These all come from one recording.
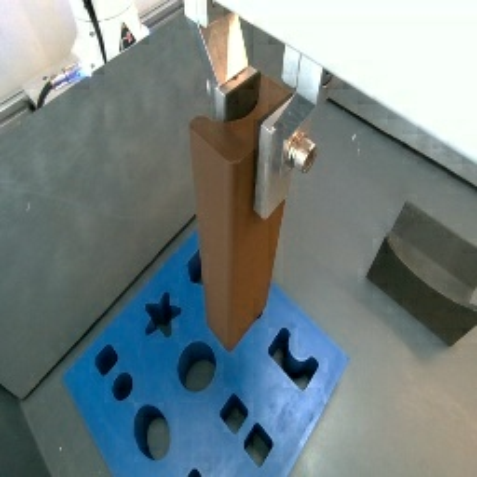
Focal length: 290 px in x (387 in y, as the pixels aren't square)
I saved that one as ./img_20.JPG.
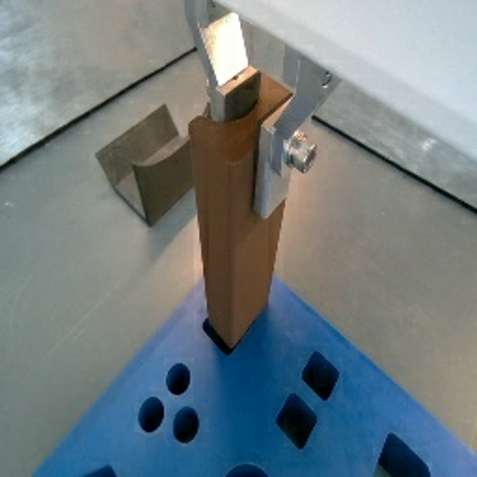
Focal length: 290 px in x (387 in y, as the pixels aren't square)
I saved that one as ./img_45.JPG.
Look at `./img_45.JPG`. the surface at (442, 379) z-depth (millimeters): 270
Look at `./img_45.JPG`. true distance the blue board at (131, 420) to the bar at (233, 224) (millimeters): 143
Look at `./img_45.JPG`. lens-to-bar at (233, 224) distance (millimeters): 144
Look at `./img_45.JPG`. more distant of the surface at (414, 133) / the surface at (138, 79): surface at (138, 79)
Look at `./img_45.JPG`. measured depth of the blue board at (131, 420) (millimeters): 210
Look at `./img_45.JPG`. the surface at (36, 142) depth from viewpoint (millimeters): 451
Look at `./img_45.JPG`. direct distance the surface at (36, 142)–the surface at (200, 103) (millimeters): 264
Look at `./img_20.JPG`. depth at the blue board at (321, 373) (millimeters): 316
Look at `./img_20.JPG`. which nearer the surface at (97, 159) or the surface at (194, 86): surface at (97, 159)
